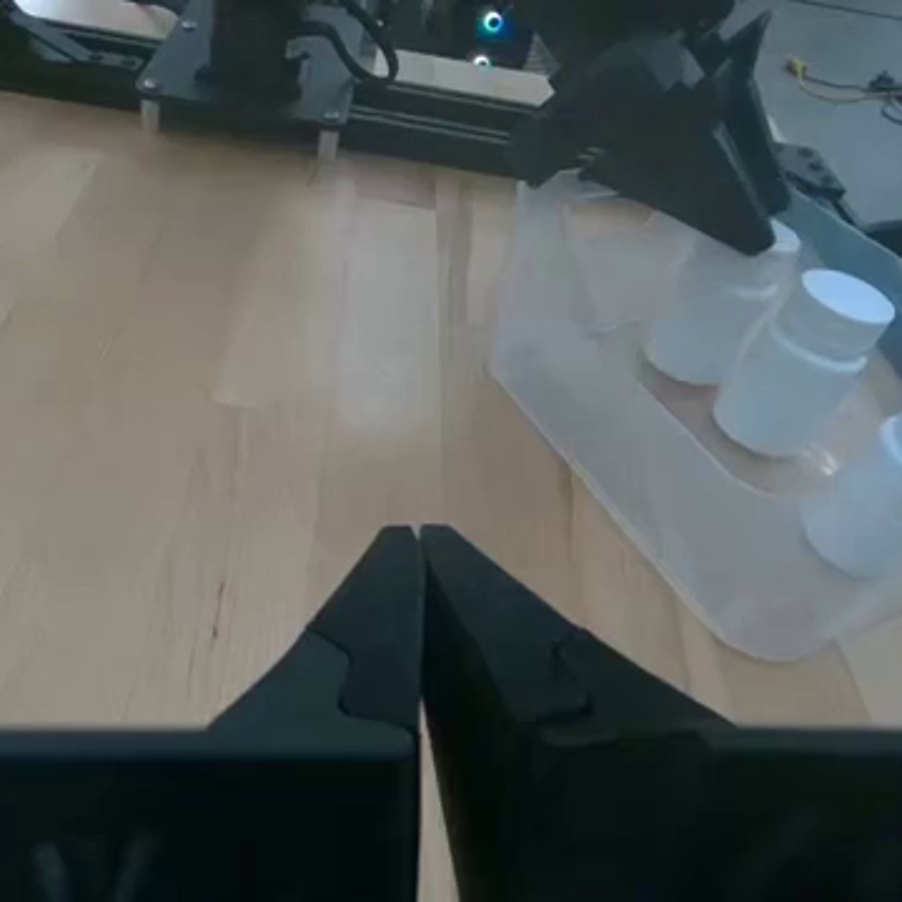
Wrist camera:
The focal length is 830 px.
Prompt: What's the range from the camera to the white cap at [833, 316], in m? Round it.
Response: Roughly 0.30 m.

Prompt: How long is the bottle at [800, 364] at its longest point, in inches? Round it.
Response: That's around 3 in.

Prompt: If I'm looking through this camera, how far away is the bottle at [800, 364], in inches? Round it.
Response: Roughly 12 in from the viewpoint.

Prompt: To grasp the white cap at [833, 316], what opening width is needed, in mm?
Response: 33 mm, roughly.

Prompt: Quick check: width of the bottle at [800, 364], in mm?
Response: Looks like 40 mm.

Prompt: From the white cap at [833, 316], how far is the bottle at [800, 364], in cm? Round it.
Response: Looks like 2 cm.

